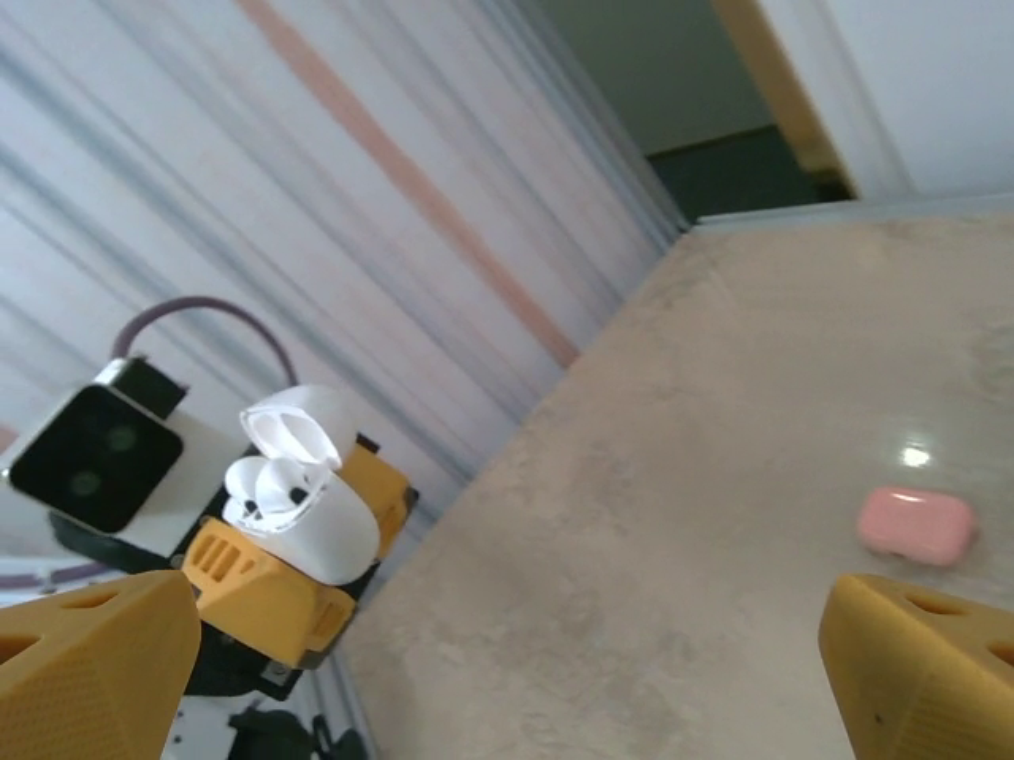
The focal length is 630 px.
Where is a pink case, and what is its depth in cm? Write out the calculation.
Pixel: (924, 526)
Edge pixels: (910, 558), (923, 491)
Apparent size = √((923 - 910)² + (558 - 491)²) = 68 px
Actual size ≈ 4.3 cm
Distance = focal length × actual size / apparent size = 630 × 4.3 / 68 = 39.8 cm
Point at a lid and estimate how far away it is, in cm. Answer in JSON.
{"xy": [304, 423], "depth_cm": 15.8}
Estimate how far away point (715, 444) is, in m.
0.560
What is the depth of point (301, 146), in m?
0.726
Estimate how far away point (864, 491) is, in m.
0.433
